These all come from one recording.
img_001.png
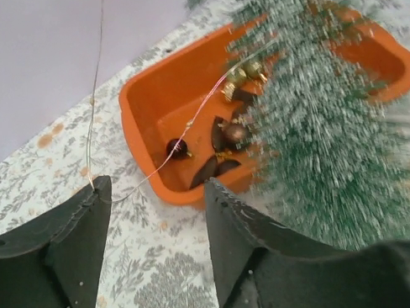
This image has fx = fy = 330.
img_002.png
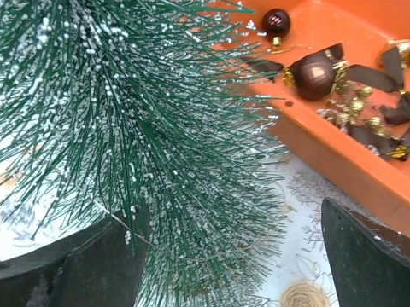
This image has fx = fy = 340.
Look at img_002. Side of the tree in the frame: left.
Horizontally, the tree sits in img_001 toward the right.
